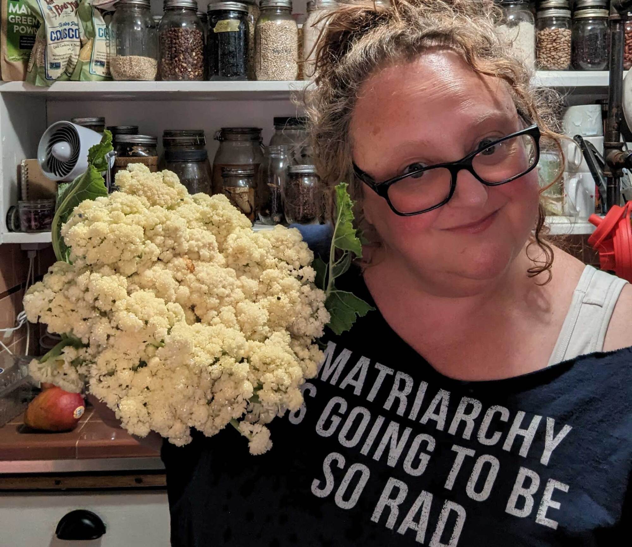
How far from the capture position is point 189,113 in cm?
177

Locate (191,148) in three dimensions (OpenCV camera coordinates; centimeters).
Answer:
(-31, -31, 157)

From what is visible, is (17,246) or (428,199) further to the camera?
(17,246)

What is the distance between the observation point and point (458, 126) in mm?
700

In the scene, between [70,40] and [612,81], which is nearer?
[612,81]

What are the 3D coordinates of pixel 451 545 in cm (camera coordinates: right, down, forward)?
(15, 30, 71)

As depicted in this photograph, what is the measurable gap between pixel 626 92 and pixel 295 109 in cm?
86

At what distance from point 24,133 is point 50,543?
3.25 ft

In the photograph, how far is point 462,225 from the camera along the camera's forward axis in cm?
71

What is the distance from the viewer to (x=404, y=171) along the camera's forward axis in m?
0.74

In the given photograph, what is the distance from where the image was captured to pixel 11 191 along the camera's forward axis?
1.55 meters

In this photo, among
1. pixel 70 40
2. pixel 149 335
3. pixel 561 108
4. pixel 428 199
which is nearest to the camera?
pixel 149 335

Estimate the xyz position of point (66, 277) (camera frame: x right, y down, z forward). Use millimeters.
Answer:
(-252, 4, 643)

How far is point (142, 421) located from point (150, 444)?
190 mm

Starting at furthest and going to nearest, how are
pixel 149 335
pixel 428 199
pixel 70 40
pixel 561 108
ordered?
pixel 70 40 → pixel 561 108 → pixel 428 199 → pixel 149 335

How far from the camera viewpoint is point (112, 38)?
1.53 metres

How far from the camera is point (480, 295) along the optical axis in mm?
827

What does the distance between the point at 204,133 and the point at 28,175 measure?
0.46 m

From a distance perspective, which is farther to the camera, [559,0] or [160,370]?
[559,0]

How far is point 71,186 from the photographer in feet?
2.38

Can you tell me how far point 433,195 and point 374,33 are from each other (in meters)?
0.23

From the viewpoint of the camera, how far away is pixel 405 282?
34.0 inches

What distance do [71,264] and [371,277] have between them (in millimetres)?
418
